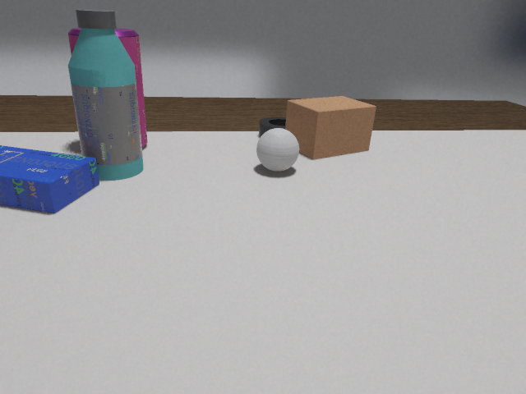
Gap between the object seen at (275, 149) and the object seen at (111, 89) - 4.4 in
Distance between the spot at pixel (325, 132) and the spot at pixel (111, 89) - 8.7 in
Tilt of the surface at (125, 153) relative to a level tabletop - 90°
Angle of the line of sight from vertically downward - 65°
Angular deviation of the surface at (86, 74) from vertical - 0°
